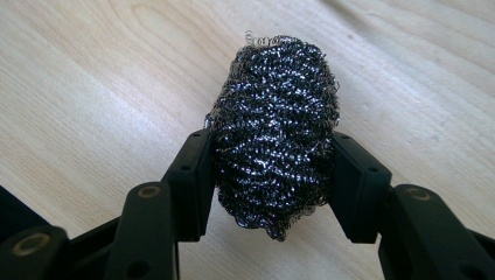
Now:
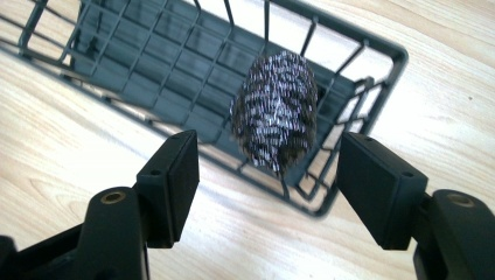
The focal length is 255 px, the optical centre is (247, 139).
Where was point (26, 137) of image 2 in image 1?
out of view
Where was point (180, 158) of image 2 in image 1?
on the gripper
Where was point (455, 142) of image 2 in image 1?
out of view
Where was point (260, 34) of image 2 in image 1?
out of view
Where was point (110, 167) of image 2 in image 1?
out of view
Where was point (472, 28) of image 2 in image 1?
out of view
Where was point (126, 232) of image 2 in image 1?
on the gripper
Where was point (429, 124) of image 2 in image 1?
out of view
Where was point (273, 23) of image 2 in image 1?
out of view
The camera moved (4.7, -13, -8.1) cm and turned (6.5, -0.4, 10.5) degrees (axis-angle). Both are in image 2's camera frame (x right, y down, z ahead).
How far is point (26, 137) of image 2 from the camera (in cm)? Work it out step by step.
In image 1: out of view, so can't triangulate
Estimated depth ≈ 24.3 cm
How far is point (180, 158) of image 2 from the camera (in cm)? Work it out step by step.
In image 1: it moves with the camera, so can't triangulate
Estimated depth ≈ 8.2 cm
